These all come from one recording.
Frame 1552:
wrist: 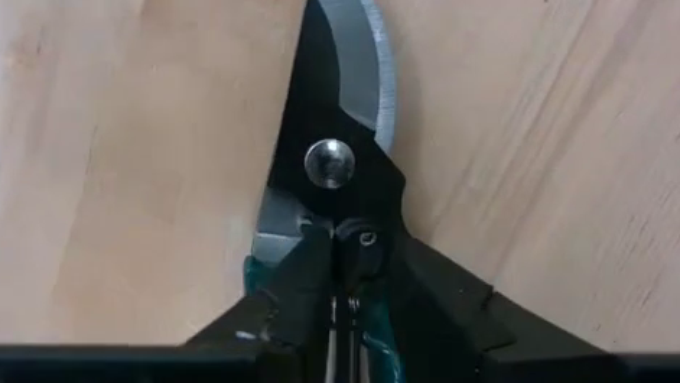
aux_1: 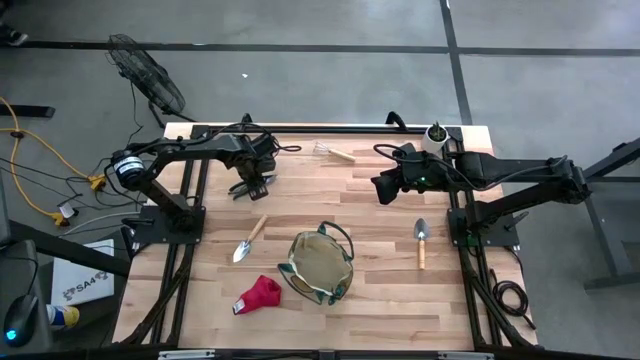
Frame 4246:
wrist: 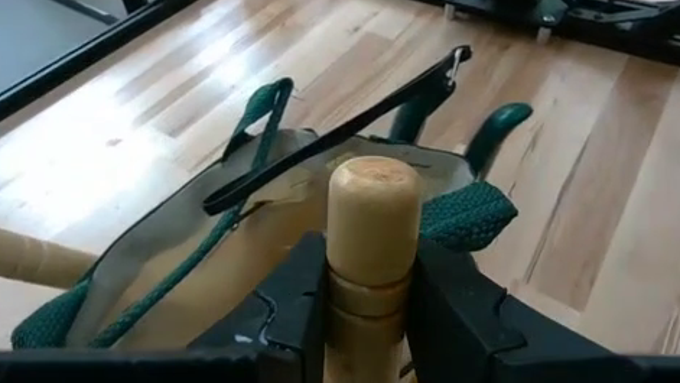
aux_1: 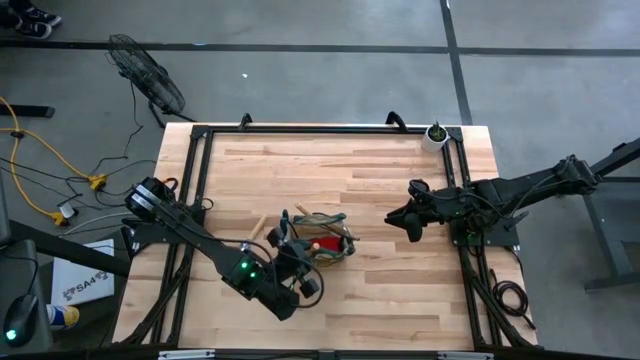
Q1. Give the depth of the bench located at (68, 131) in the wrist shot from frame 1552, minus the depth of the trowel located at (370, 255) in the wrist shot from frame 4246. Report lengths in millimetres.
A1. 33

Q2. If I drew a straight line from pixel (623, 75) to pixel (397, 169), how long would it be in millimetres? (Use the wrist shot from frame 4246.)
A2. 467

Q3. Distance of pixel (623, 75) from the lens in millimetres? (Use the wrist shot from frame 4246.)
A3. 458

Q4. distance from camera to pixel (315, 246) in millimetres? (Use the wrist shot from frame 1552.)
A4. 95

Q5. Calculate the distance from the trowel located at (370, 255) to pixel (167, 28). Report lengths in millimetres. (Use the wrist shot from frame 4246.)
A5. 570

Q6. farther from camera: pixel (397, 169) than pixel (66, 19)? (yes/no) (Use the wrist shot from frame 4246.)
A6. no

